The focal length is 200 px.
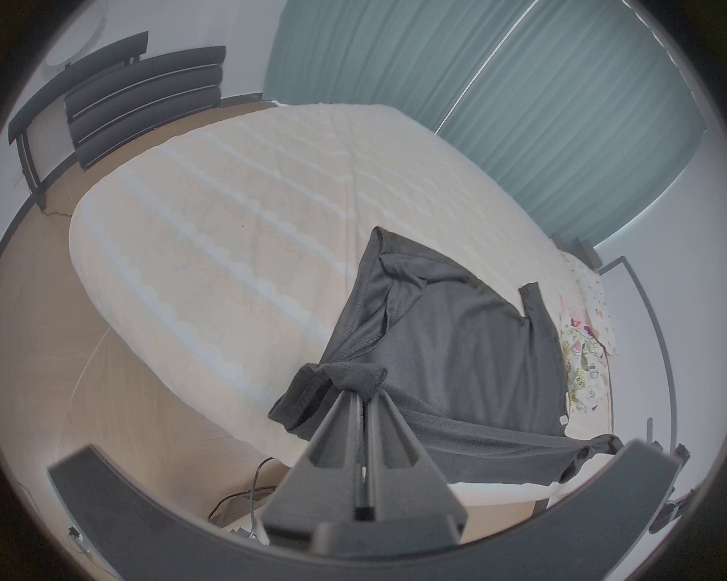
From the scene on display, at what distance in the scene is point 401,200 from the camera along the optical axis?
1.136 feet

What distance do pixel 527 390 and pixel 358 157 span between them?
22.03 inches

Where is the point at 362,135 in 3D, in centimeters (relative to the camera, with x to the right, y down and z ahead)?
(-0.1, -42.7, 45.7)

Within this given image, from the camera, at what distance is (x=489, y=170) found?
1182mm

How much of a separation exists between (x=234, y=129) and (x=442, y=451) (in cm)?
59.5

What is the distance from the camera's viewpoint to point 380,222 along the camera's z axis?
0.291 metres

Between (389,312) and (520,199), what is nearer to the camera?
(389,312)

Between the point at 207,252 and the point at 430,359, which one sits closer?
the point at 207,252

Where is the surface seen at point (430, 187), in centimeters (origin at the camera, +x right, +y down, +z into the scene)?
(16.7, -25.5, 43.7)

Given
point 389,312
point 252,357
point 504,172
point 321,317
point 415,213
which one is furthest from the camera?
point 504,172

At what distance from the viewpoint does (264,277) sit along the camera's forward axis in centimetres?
18.1

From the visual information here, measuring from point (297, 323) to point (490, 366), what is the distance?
0.268 m

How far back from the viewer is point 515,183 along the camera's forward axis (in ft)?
3.787

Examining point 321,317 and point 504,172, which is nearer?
point 321,317

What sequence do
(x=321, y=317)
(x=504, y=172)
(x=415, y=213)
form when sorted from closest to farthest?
1. (x=321, y=317)
2. (x=415, y=213)
3. (x=504, y=172)

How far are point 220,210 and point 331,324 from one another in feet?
0.618

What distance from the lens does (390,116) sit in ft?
2.438

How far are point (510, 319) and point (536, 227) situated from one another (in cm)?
116.4

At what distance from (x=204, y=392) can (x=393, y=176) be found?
0.465m

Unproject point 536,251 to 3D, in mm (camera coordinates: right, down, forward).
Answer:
(737, -166, 657)

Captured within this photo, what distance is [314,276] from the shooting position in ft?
0.671

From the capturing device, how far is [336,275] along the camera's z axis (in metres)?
0.216

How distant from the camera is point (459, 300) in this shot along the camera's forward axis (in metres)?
0.273
